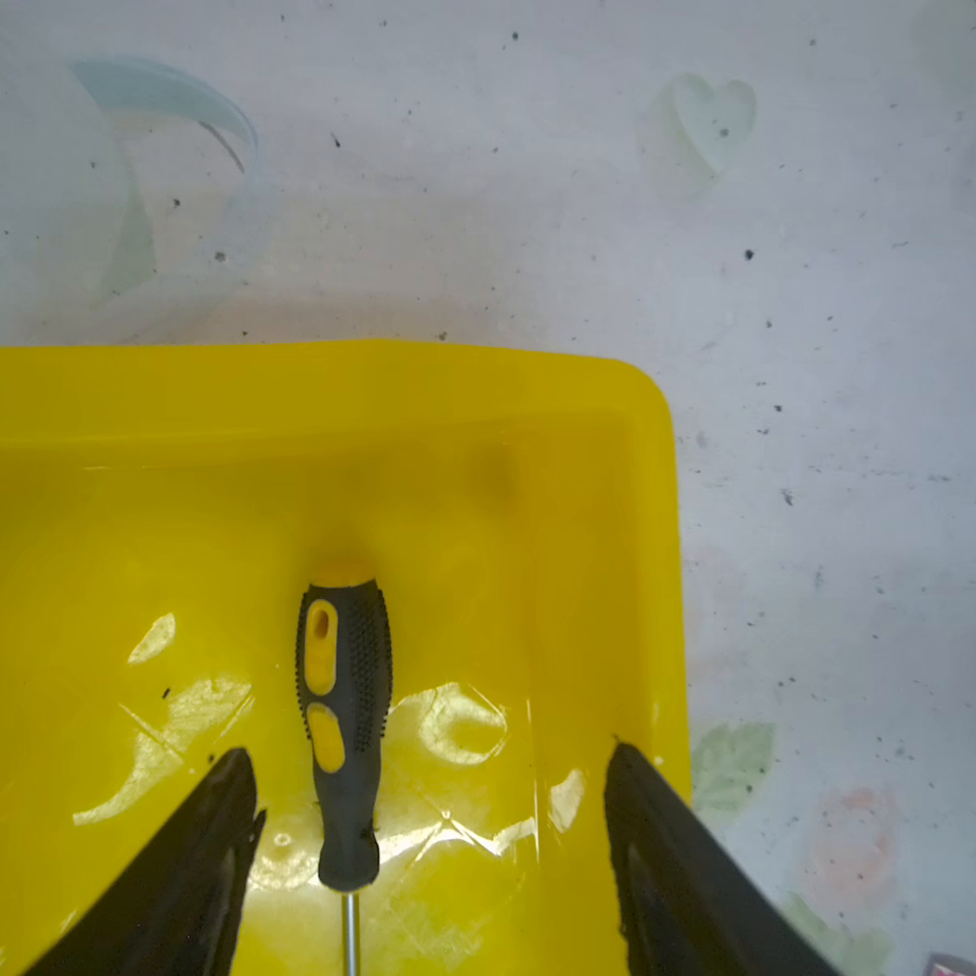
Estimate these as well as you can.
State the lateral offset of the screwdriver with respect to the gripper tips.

Just about 2.3 cm left.

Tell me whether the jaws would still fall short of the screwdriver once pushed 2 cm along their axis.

Yes.

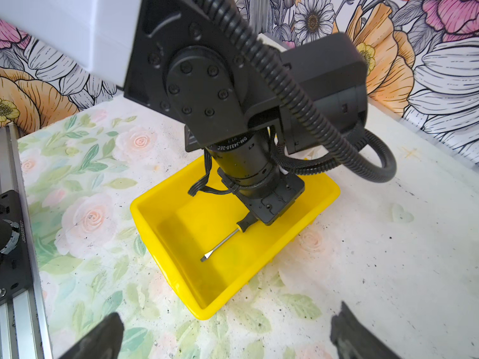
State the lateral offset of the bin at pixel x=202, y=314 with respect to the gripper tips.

Just about 2.4 cm left.

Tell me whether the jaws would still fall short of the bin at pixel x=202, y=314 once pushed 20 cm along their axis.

No.

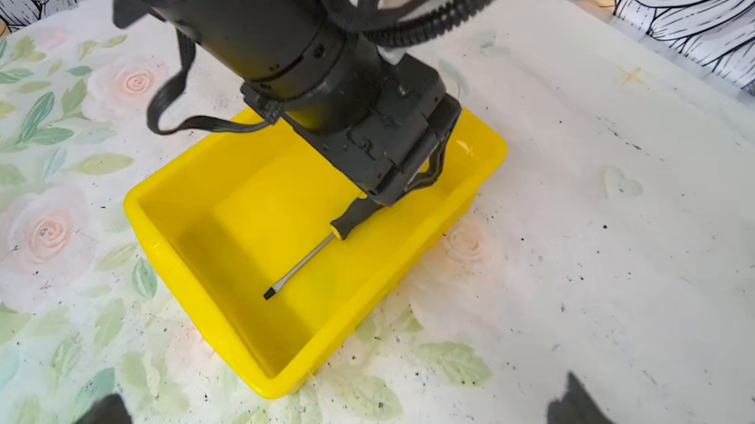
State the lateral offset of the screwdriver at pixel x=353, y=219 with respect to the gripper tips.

Just about 1.5 cm right.

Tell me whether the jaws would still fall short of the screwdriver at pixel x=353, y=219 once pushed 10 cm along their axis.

Yes.

